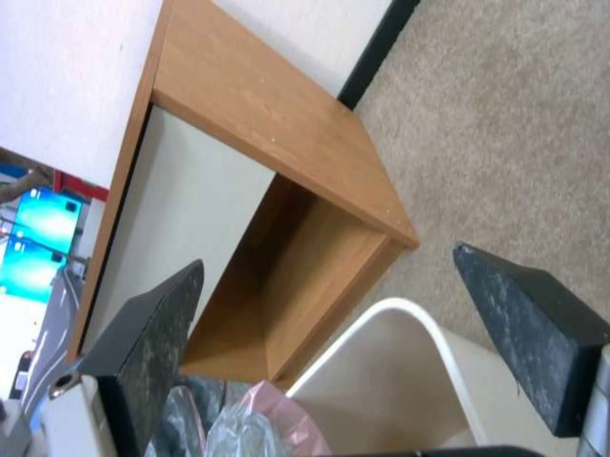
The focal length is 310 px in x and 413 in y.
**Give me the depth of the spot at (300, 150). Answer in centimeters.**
Somewhere near 44 cm.

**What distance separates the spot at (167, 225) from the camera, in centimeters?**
Around 40 cm.

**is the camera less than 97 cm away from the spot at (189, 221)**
Yes.

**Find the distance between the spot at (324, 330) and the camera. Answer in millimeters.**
I'd say 636 mm.

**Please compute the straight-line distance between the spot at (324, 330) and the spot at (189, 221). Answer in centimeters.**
The distance is about 34 cm.

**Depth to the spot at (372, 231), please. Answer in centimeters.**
The camera is 54 cm from the spot at (372, 231).

